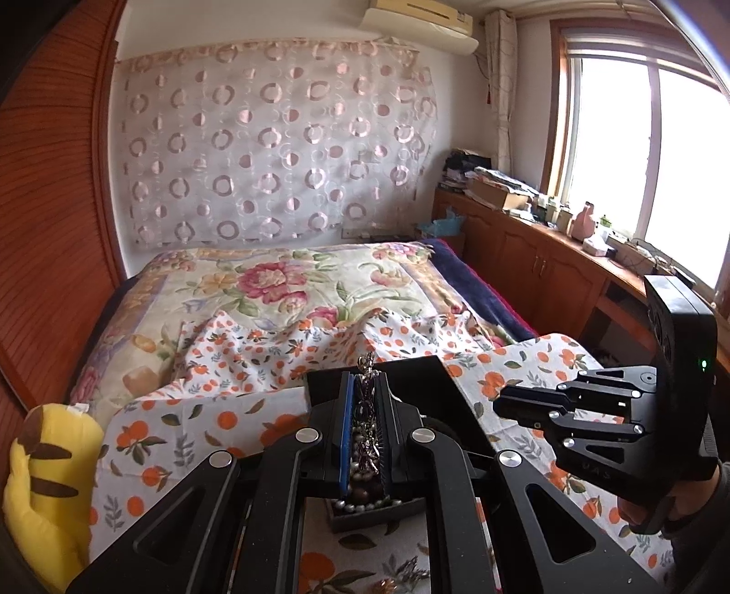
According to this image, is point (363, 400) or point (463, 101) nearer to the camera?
point (363, 400)

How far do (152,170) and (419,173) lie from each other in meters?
1.97

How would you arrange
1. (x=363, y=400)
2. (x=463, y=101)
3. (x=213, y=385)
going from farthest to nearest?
(x=463, y=101), (x=213, y=385), (x=363, y=400)

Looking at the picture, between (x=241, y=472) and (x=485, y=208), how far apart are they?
1.90m

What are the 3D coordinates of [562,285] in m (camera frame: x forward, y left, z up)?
(1.173, -1.013, 0.128)

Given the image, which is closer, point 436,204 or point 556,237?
point 556,237

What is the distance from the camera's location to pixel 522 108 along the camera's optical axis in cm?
143.8

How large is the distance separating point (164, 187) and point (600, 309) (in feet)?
8.84

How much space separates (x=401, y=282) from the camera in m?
1.09

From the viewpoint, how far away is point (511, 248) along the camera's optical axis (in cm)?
148.2

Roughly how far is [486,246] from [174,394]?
5.928 ft

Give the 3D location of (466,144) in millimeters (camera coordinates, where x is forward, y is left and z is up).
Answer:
(1924, -849, 1378)

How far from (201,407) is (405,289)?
880 millimetres

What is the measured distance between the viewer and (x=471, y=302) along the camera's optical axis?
1.02 meters

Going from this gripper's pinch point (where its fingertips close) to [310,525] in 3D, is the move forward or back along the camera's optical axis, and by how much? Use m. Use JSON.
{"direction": "forward", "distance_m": 0.036}

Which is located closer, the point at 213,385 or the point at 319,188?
the point at 213,385

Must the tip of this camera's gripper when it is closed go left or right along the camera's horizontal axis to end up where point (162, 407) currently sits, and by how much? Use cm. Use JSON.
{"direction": "left", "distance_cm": 21.8}

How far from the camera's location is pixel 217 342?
0.66 metres

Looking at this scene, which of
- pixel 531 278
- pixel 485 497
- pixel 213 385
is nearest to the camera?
pixel 485 497

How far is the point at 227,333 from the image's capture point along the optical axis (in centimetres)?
70.0

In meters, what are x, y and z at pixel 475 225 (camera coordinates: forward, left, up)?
(1.745, -0.755, 0.580)

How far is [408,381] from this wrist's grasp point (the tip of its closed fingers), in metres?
0.14

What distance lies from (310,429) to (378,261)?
117.5cm

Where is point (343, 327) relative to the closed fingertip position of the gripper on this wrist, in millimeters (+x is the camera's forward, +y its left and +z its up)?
(681, 61, -13)

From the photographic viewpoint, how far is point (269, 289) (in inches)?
38.19

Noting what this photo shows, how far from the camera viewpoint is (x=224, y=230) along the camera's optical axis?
1.76 metres

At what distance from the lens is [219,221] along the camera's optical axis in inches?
67.24
